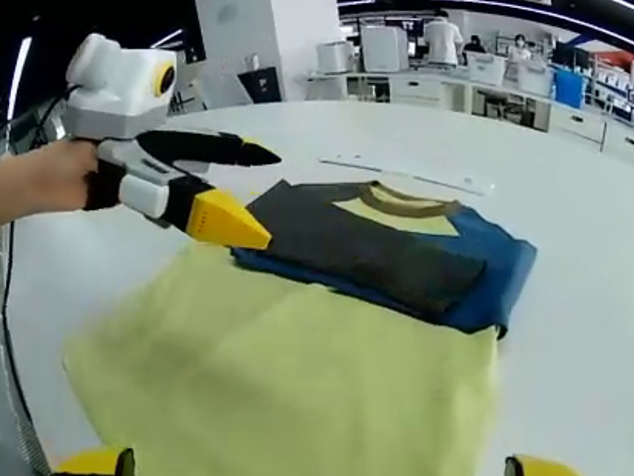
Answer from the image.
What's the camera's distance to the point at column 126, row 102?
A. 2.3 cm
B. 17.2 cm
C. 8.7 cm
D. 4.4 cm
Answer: B
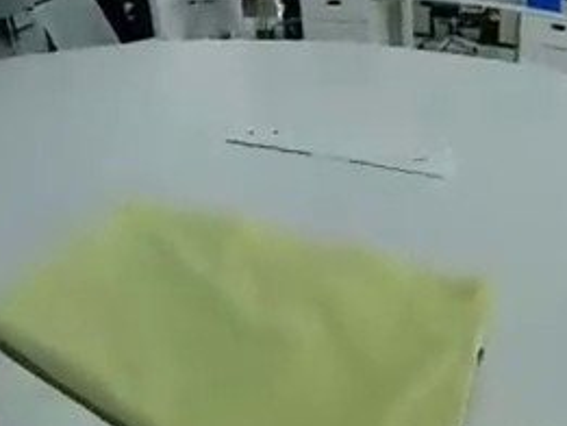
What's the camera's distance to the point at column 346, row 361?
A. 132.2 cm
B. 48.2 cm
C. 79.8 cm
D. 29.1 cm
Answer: D
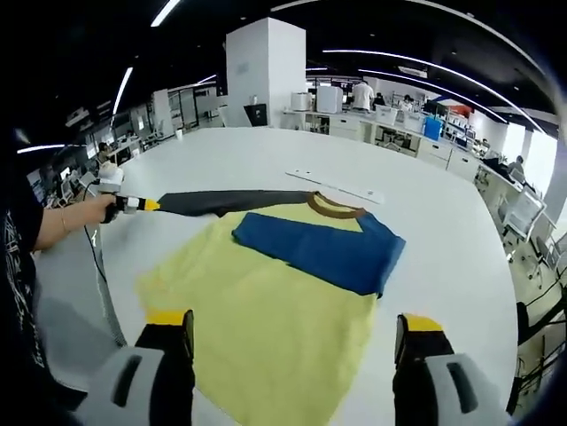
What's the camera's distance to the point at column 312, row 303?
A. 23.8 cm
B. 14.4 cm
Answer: A
